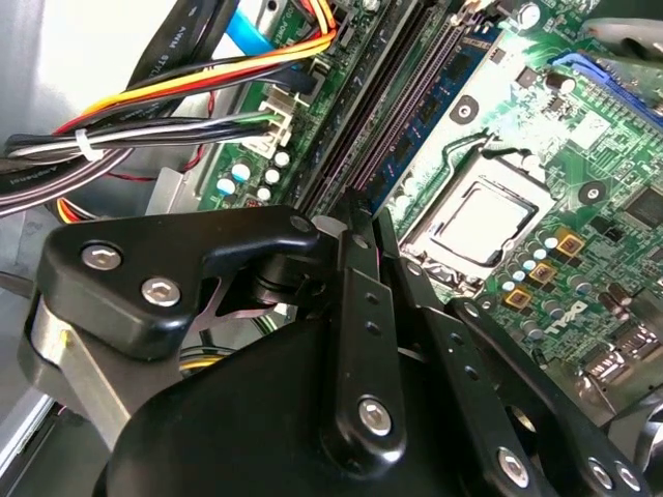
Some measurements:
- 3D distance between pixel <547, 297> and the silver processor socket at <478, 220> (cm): 6.9
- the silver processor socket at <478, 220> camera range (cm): 18.7
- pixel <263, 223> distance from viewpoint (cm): 11.0
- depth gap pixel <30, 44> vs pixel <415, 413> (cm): 9.0
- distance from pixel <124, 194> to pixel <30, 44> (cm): 7.1
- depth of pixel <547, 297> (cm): 21.7
